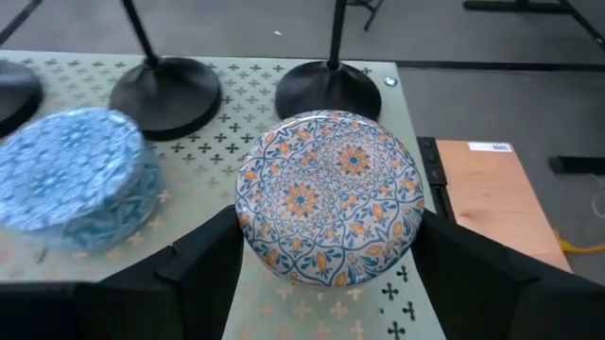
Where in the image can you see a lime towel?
I'd need a view that shows the lime towel, and this one doesn't.

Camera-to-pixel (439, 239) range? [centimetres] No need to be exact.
8 cm

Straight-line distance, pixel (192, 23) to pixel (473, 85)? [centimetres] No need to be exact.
172 cm

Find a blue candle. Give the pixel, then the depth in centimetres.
(72, 175), 12 cm

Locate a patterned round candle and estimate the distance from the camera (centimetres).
(330, 193), 10 cm

